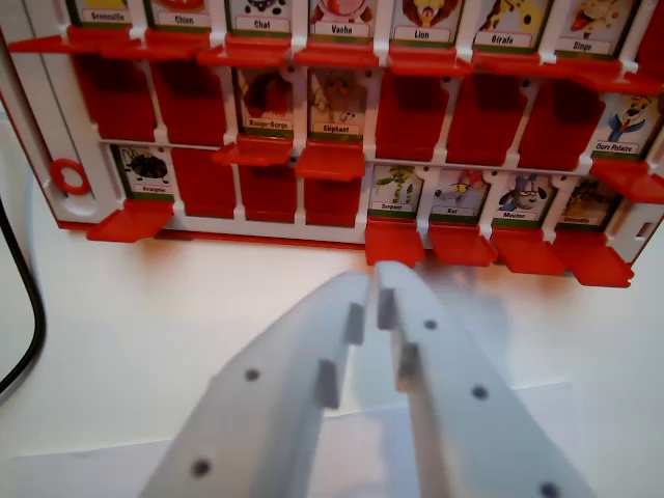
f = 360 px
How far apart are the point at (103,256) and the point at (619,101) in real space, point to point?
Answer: 26.3 cm.
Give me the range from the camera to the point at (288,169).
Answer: 17.0 cm.
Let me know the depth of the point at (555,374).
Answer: 19.1 cm.
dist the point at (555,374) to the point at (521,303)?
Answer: 4.0 cm.
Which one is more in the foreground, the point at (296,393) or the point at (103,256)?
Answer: The point at (296,393).
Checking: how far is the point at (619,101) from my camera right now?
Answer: 14.7 cm.
